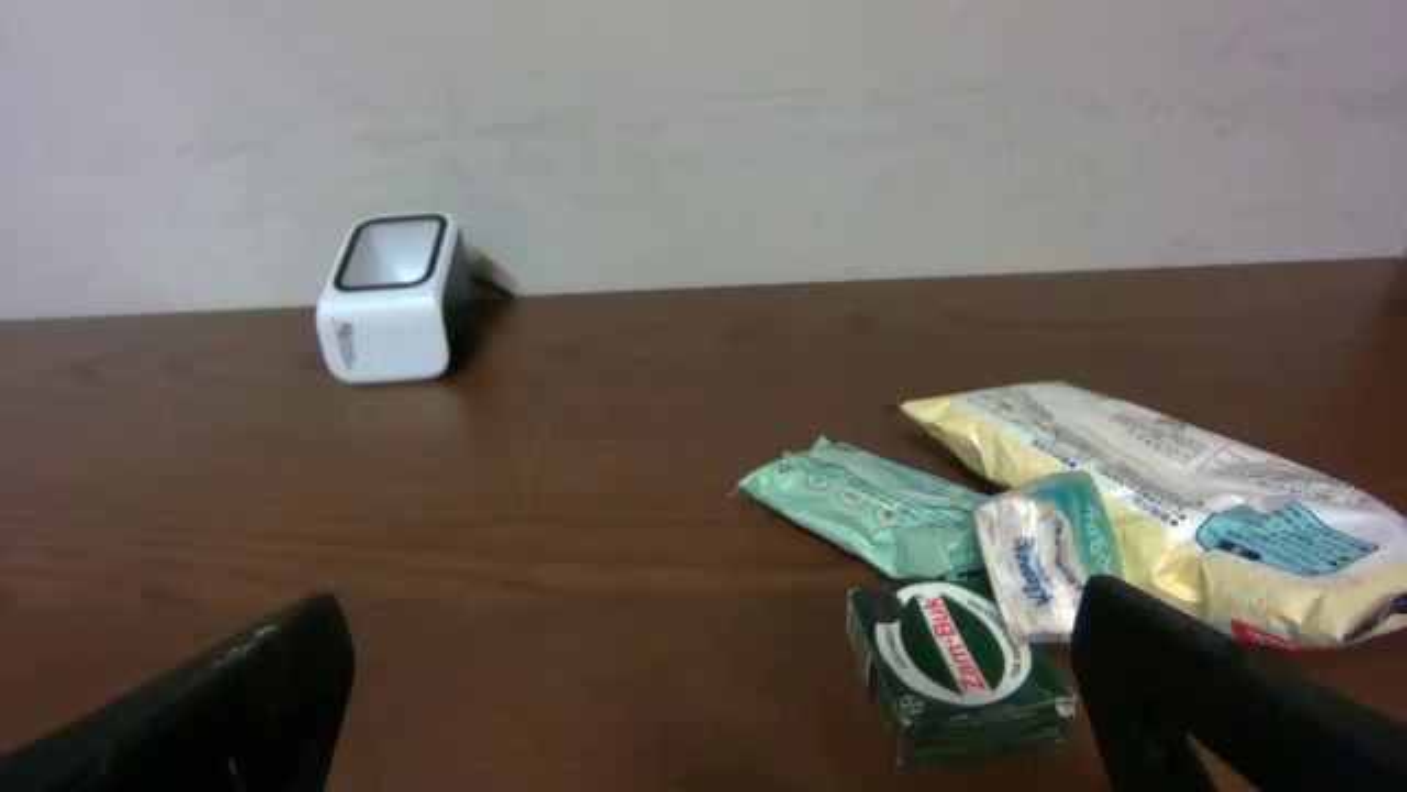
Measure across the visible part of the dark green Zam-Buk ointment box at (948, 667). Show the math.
True size ≈ 6.3 cm
Edges: (867, 681), (1040, 652)
Size in pixels = sqrt((1040 - 867)^2 + (681 - 652)^2) = 175 px
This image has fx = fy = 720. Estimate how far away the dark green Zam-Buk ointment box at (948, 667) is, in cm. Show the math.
Distance = focal length * true size / size in pixels = 720 * 6.3 / 175 = 25.9 cm
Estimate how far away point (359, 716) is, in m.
0.280
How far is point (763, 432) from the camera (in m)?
0.425
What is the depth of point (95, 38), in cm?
53.2
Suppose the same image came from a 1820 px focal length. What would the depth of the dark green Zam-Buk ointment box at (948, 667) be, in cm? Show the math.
Distance = focal length * true size / size in pixels = 1820 * 6.3 / 175 = 65.5 cm
